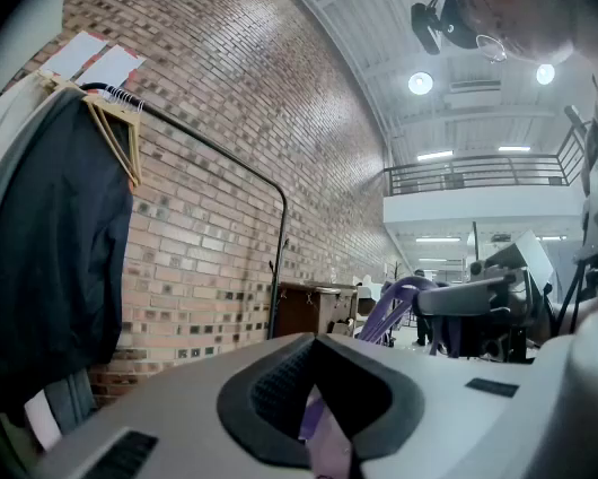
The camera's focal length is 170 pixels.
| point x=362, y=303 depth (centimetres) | 123.2 |
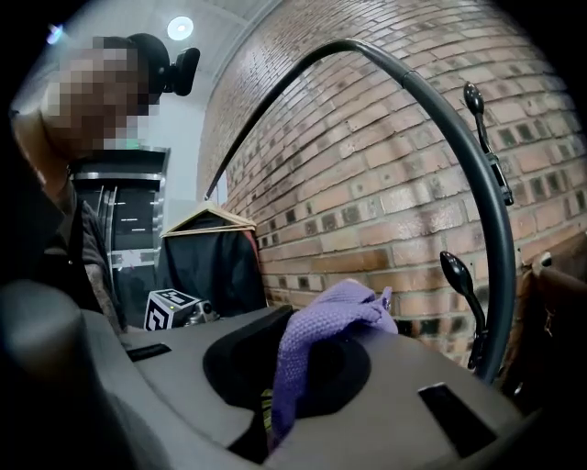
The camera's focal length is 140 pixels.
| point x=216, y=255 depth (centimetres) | 58.7 |
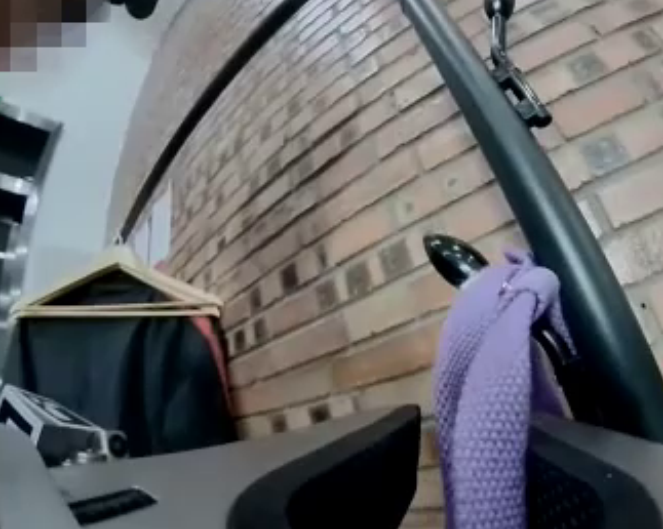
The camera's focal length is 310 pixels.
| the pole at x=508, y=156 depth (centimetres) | 10.6 |
